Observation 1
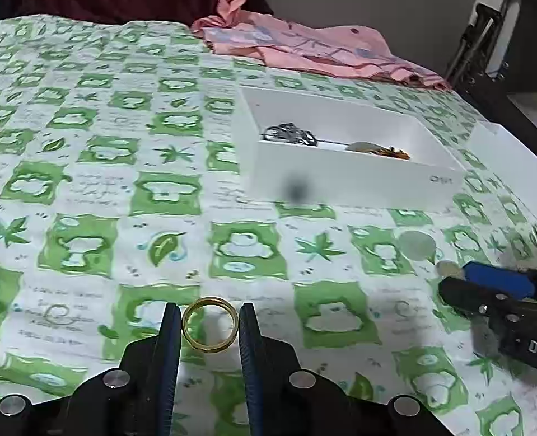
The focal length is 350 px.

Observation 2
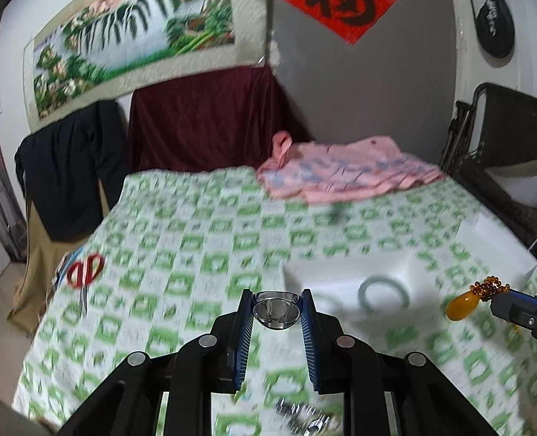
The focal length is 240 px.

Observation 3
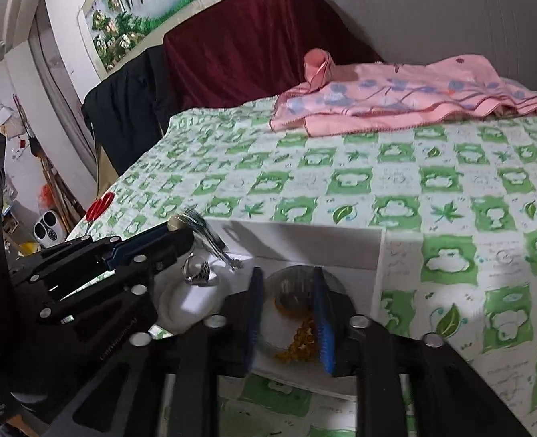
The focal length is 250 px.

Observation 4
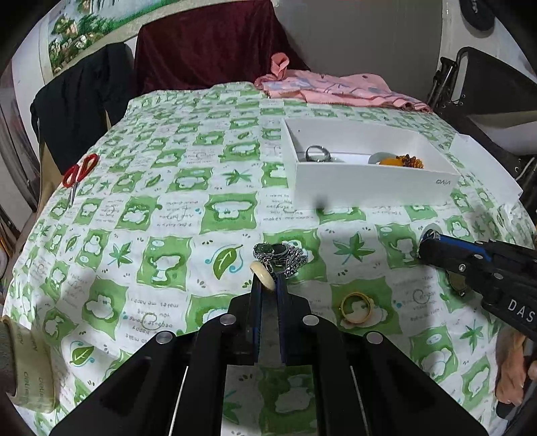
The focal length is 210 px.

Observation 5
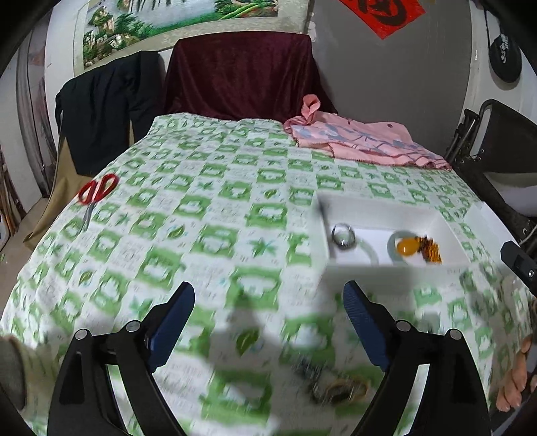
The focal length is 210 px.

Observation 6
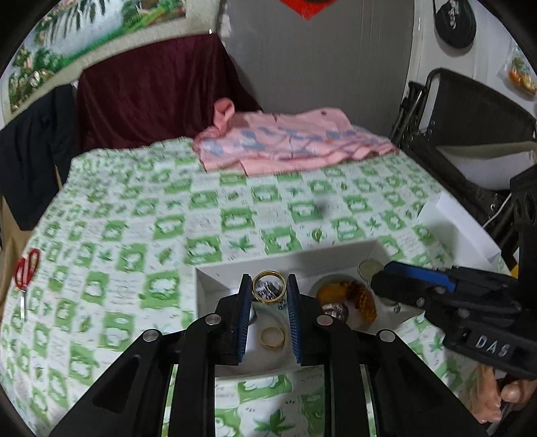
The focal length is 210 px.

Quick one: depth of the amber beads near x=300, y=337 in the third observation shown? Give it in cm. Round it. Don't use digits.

Twelve centimetres

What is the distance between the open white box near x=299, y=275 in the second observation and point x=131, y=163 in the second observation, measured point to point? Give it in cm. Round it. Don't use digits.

Sixty-two centimetres

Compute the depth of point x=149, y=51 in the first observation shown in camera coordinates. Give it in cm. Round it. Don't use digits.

Forty-two centimetres

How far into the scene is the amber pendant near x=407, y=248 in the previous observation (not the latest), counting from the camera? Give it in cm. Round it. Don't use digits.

Twenty-one centimetres

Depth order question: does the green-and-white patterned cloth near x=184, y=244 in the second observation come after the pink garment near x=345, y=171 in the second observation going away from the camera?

Nope

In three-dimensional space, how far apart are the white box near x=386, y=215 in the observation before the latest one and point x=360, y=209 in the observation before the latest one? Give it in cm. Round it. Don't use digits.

Four centimetres

